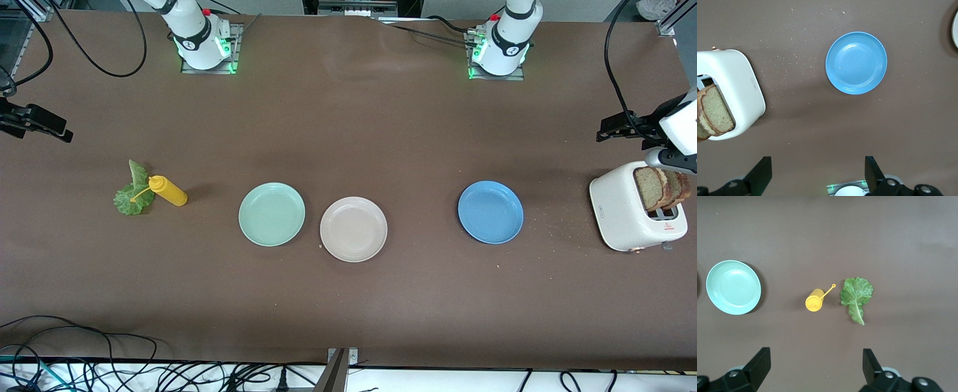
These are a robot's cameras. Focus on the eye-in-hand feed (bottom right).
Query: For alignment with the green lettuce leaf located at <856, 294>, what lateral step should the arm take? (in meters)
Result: Right: 0.113 m
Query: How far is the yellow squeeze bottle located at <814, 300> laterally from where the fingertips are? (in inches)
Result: Left: 1.0 in
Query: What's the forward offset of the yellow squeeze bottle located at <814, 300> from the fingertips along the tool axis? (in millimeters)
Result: 277 mm
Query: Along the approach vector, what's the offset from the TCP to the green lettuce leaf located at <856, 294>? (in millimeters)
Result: 403 mm
